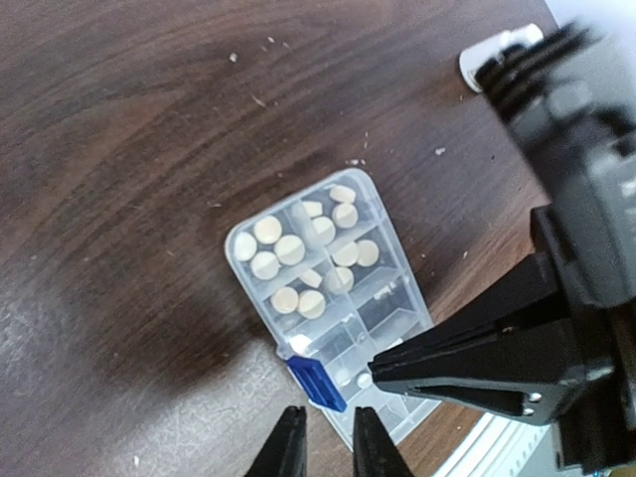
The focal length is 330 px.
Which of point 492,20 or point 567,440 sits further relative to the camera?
point 492,20

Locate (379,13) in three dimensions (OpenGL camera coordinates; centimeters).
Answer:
(3.1, 14.1, -16.5)

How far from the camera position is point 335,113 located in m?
0.15

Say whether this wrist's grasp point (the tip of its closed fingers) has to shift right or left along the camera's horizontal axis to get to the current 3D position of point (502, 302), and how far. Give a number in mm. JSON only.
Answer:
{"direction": "right", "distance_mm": 59}

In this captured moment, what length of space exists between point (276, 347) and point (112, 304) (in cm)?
7.0

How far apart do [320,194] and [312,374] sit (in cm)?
7.5

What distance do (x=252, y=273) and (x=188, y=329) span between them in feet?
0.11

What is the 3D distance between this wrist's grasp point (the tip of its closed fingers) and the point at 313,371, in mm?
23

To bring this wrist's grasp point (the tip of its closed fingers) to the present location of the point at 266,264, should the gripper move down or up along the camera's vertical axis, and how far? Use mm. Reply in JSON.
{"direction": "up", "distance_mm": 46}

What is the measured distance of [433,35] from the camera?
0.19 metres

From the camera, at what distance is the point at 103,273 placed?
107 millimetres

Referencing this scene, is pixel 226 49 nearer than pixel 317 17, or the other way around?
pixel 226 49

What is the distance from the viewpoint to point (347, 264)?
15.0 centimetres

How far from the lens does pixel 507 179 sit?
217mm

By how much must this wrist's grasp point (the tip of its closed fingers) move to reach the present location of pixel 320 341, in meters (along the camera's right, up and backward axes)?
(-0.004, 0.012, -0.051)

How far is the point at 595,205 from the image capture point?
3.5 cm

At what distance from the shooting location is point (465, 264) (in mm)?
194

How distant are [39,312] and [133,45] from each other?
0.12 meters

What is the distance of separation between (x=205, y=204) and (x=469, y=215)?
6.05 inches

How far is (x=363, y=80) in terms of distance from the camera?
0.522ft

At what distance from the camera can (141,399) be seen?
112 millimetres

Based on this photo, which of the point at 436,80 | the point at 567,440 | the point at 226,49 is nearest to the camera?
the point at 567,440

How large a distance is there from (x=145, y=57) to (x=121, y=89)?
0.059ft

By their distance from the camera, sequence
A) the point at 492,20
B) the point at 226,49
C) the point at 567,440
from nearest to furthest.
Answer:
the point at 567,440 < the point at 226,49 < the point at 492,20

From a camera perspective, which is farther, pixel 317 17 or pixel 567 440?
pixel 317 17

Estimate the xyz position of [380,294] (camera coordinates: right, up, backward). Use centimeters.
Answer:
(2.6, -2.2, -15.9)

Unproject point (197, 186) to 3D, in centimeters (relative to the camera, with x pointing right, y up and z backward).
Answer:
(-5.1, 2.5, -12.4)
